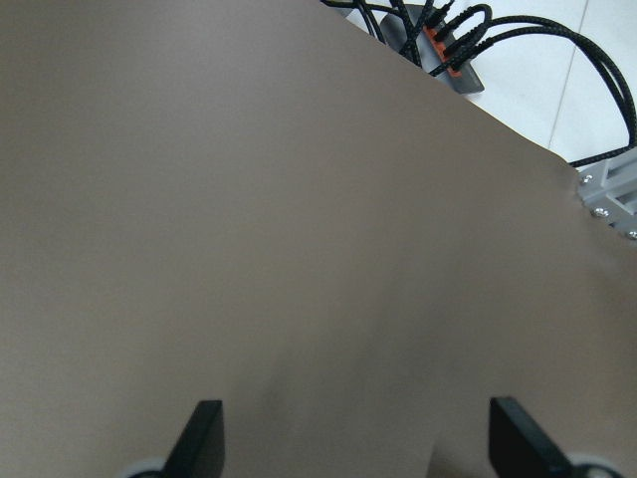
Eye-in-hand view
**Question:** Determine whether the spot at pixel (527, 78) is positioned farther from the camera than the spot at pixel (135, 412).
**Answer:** yes

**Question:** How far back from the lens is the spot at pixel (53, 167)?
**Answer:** 22.8 cm

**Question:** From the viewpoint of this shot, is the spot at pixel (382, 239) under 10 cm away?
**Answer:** no

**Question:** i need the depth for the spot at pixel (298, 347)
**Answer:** 24.0 cm

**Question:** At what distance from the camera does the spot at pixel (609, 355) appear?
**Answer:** 31.3 cm

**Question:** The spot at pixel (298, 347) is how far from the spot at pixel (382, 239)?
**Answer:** 8.5 cm

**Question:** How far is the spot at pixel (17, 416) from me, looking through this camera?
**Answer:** 18.9 cm

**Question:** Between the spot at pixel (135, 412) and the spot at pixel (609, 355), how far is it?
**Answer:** 29.9 cm

